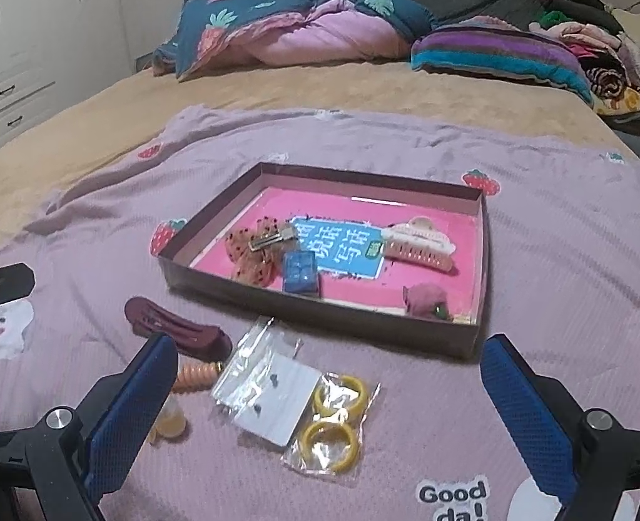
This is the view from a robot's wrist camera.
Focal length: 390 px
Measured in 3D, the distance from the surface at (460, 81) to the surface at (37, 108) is 94.9 in.
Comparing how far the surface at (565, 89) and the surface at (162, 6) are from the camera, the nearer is the surface at (565, 89).
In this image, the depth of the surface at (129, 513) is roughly 7.8 in.
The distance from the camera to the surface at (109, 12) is 82.9 in.
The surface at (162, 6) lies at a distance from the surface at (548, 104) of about 102.2 in.
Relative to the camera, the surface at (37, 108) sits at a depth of 71.3 in.
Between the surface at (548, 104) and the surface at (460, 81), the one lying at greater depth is the surface at (460, 81).
